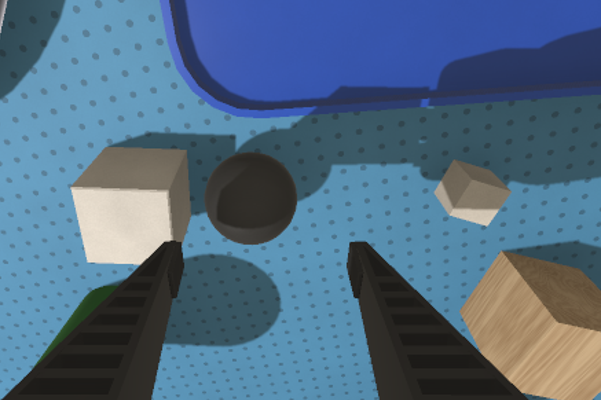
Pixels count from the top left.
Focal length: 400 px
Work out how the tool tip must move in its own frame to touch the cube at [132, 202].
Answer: 0.055 m to the left, 0.008 m up, 0.022 m forward
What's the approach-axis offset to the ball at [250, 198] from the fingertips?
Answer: About 0.022 m
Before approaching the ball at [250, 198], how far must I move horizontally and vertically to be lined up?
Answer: 0.006 m to the left, 0.010 m up
